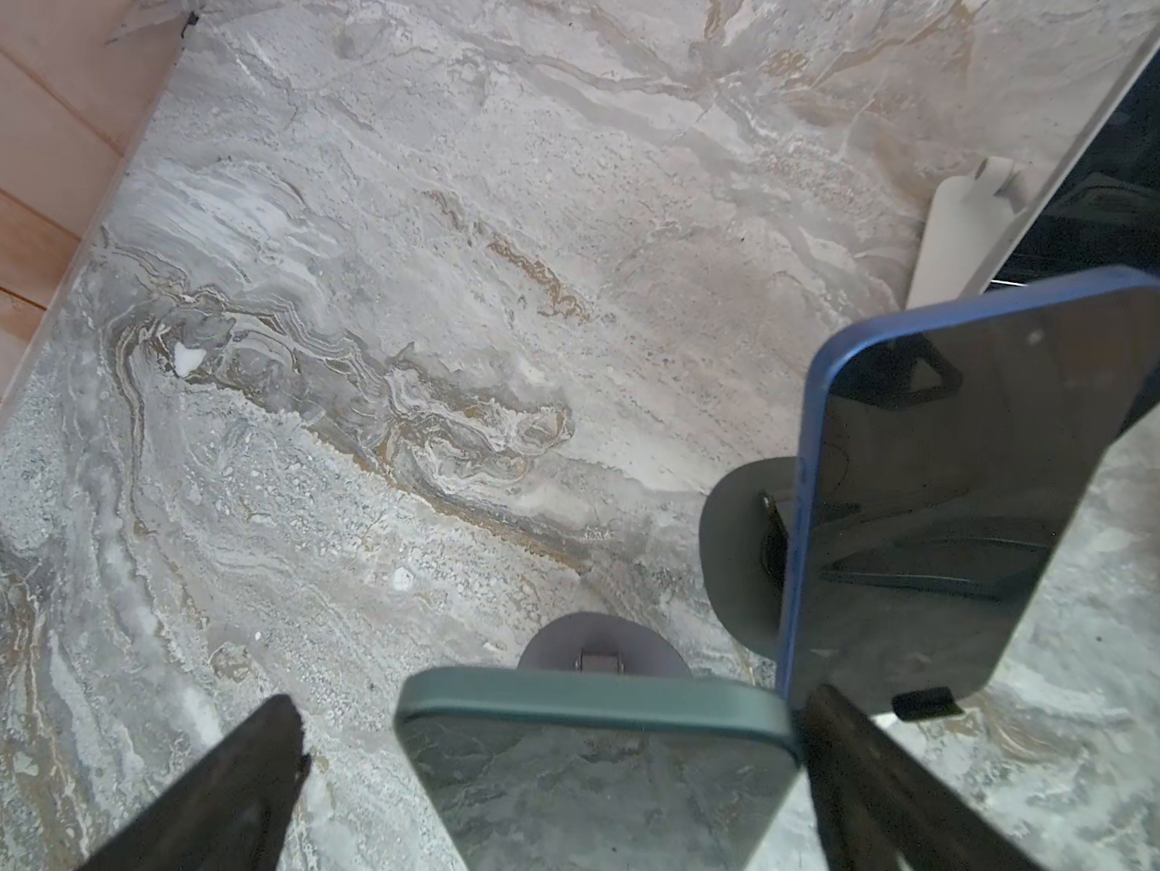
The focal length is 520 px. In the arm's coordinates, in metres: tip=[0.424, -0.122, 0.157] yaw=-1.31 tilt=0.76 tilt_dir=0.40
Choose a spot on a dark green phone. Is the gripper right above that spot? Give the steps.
Dark green phone: pixel (597, 754)
Spot straight below the gripper: (544, 724)
Offset right in the image: about 0.009 m
Offset up in the image: about -0.004 m
Image right, in the arm's axes = (cos(yaw), sin(yaw)) = (cos(-1.31), sin(-1.31)) = (0.258, -0.966)
Image up, in the arm's axes = (-sin(yaw), cos(yaw)) = (0.966, 0.258)
Move = offset right * image right + offset up * image up = 0.009 * (0.258, -0.966) + (-0.004) * (0.966, 0.258) = (-0.002, -0.010) m
New position = tip + move = (0.424, -0.122) + (-0.002, -0.010) = (0.422, -0.132) m
Distance to move = sqrt((-0.002)^2 + (-0.010)^2) = 0.010 m
Lined up (within 0.02 m)? 0.010 < 0.02, so yes
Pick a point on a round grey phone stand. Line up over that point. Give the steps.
Round grey phone stand: pixel (605, 656)
Spot straight below the gripper: (544, 724)
Offset right in the image: about 0.008 m
Offset up in the image: about -0.005 m, after correcting for the viewing angle (in raw pixels, the point is above the landing spot)
Image right, in the arm's axes = (cos(yaw), sin(yaw)) = (cos(-1.31), sin(-1.31)) = (0.258, -0.966)
Image up, in the arm's axes = (-sin(yaw), cos(yaw)) = (0.966, 0.258)
Move = offset right * image right + offset up * image up = 0.008 * (0.258, -0.966) + (-0.005) * (0.966, 0.258) = (-0.003, -0.009) m
New position = tip + move = (0.424, -0.122) + (-0.003, -0.009) = (0.421, -0.131) m
Distance to move = sqrt((-0.003)^2 + (-0.009)^2) = 0.009 m
Lined up before the move (within 0.02 m)? 0.009 < 0.02, so yes
